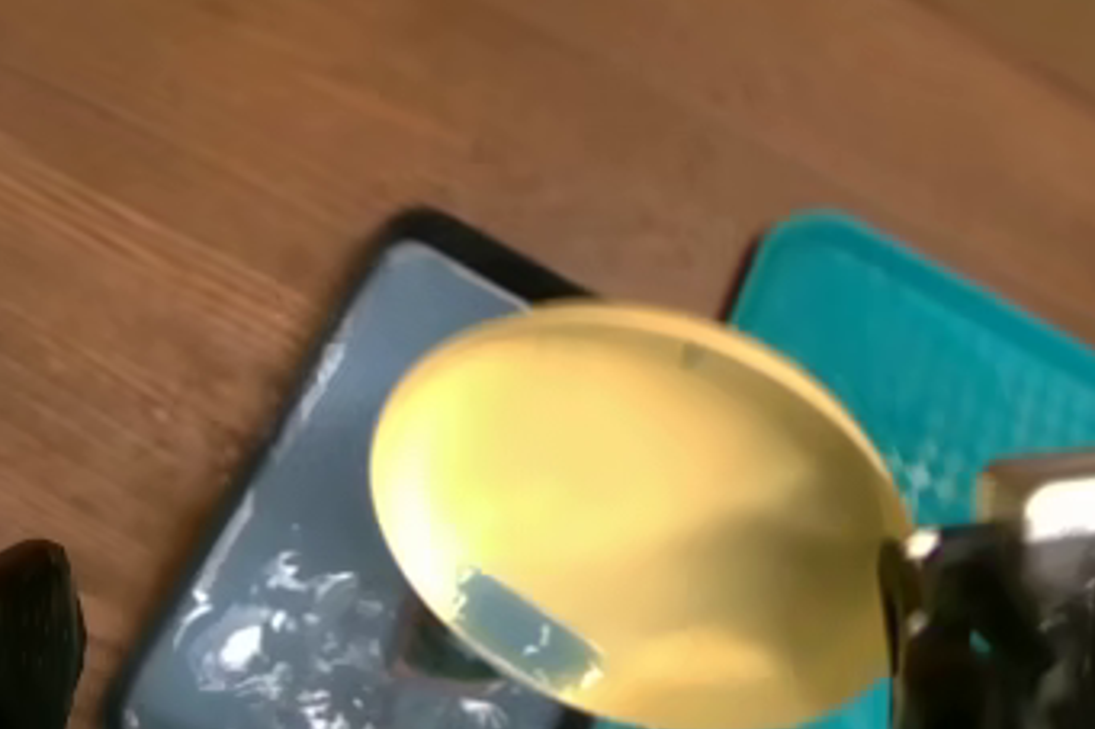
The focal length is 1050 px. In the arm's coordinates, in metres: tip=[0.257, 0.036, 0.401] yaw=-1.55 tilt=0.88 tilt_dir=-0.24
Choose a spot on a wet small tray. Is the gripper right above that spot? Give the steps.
Wet small tray: at (280, 618)
Going straight down, the gripper lands at: (307, 642)
Gap right in the image ≈ -0.013 m
Gap up in the image ≈ 0.010 m
Image right, in the arm's axes = (cos(yaw), sin(yaw)) = (cos(-1.55), sin(-1.55)) = (0.021, -1.000)
Image up, in the arm's axes = (-sin(yaw), cos(yaw)) = (1.000, 0.021)
Move = gap right · image right + gap up · image up = -0.013 · (0.021, -1.000) + 0.010 · (1.000, 0.021) = (0.010, 0.013) m
New position = tip + move = (0.257, 0.036) + (0.010, 0.013) = (0.267, 0.049) m
Distance to move = √(0.010² + 0.013²) = 0.016 m
Lined up (within 0.02 m)? 0.016 < 0.02, so yes
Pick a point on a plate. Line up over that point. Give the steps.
Plate: at (634, 499)
Going straight down, the gripper lands at: (307, 642)
Gap right in the image ≈ 0.096 m
Gap up in the image ≈ 0.046 m
Image right, in the arm's axes = (cos(yaw), sin(yaw)) = (cos(-1.55), sin(-1.55)) = (0.021, -1.000)
Image up, in the arm's axes = (-sin(yaw), cos(yaw)) = (1.000, 0.021)
Move = gap right · image right + gap up · image up = 0.096 · (0.021, -1.000) + 0.046 · (1.000, 0.021) = (0.048, -0.095) m
New position = tip + move = (0.257, 0.036) + (0.048, -0.095) = (0.305, -0.059) m
Distance to move = √(0.048² + (-0.095)²) = 0.106 m
Lined up before moving (within 0.02 m)? 0.106 ≥ 0.02, so no
